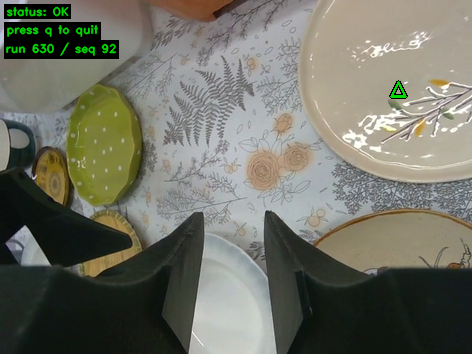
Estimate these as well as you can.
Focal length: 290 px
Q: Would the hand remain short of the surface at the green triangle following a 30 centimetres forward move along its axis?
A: Nope.
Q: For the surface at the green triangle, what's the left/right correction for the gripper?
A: Estimate: 13.7 centimetres right.
